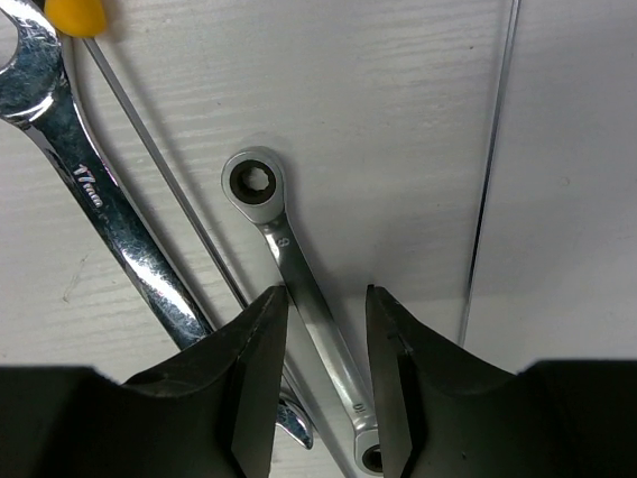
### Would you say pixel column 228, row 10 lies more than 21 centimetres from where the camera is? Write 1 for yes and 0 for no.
0

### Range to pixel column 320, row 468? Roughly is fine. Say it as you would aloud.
eighteen centimetres

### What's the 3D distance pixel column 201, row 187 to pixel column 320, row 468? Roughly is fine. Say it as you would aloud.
thirteen centimetres

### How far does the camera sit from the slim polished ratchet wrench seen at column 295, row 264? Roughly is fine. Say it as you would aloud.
fourteen centimetres

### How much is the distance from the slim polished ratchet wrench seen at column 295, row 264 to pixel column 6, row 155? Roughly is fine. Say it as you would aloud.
nine centimetres

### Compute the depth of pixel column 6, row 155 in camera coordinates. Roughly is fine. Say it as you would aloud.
thirteen centimetres

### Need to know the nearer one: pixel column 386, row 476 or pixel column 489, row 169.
pixel column 386, row 476

